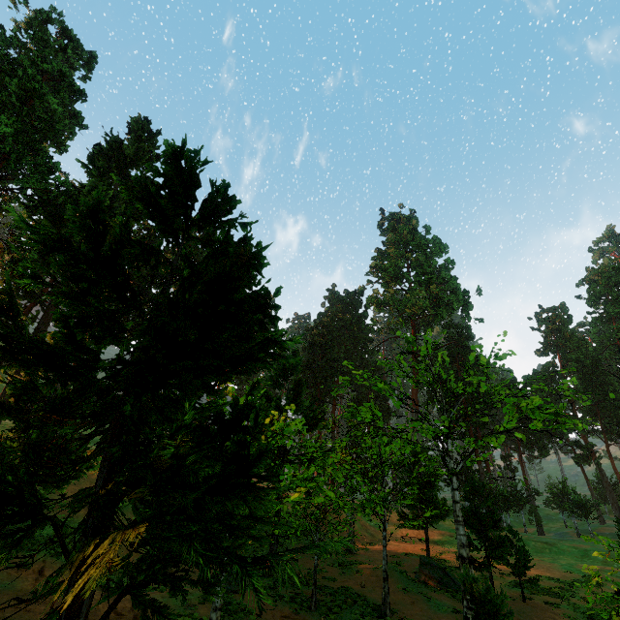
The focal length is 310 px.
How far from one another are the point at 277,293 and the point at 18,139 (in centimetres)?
3068

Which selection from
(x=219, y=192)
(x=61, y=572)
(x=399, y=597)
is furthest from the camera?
(x=399, y=597)

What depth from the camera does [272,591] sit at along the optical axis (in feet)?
51.1

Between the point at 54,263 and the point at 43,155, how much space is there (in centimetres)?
2928

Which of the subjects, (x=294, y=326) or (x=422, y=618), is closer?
(x=422, y=618)

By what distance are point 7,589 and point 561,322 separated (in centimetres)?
7393

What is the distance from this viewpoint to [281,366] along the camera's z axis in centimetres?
2327

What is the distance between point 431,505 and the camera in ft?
80.2

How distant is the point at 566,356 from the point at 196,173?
68387 millimetres

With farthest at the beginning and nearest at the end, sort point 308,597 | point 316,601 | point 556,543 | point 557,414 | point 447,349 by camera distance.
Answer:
point 447,349 → point 556,543 → point 308,597 → point 316,601 → point 557,414

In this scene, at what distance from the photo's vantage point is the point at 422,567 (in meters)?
20.5

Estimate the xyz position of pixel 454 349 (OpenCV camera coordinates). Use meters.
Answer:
(24.03, 6.51, 51.44)

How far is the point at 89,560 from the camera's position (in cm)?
184

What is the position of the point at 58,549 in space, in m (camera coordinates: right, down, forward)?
(-10.80, 10.30, 13.31)

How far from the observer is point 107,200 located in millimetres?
25906

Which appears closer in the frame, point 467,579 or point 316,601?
point 467,579

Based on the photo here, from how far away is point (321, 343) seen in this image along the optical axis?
4716 cm

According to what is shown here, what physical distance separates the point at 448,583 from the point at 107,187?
38.4 metres

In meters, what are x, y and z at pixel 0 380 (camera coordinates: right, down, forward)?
(-10.96, 2.49, 10.98)

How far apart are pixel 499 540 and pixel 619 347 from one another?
56542 mm

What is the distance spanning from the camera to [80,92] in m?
27.9

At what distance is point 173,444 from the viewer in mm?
1806
